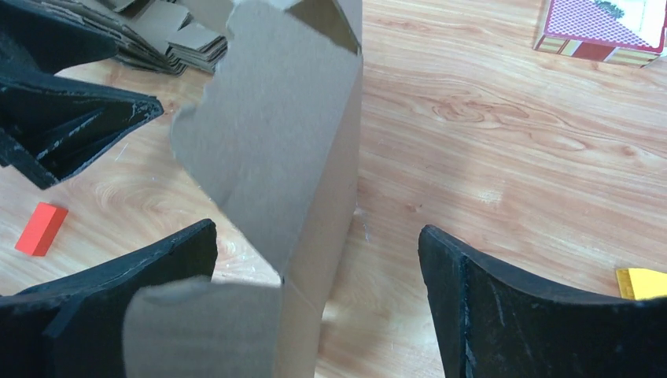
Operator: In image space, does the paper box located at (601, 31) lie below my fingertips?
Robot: No.
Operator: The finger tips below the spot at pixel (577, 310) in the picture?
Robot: No.
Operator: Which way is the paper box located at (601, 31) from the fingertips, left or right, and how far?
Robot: From here, 239 mm right.
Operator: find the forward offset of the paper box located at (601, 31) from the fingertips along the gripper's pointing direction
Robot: Looks like 206 mm.
